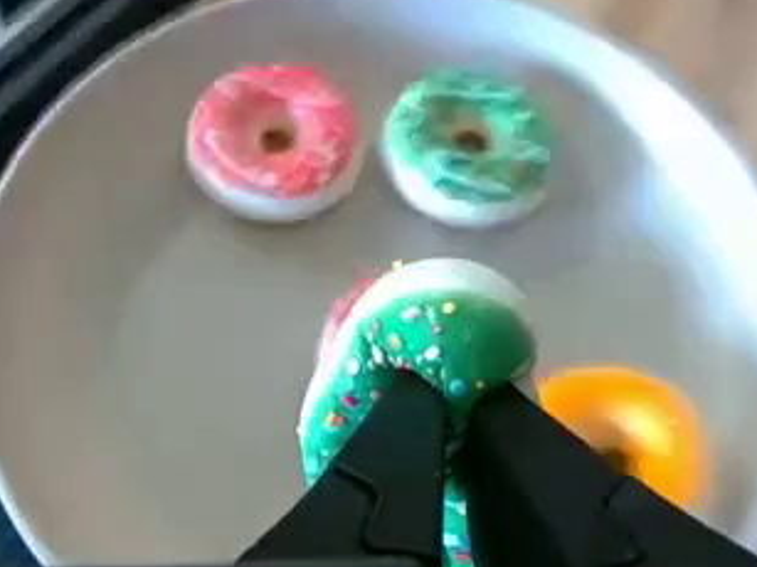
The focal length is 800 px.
In camera coordinates, the pink donut at [274, 156] has a depth of 22.1 cm.
Edge to edge, the tiny green sprinkled donut at [467, 134] spans 4.7 cm.
The true width of the pink donut at [274, 156] is 4.7 cm.
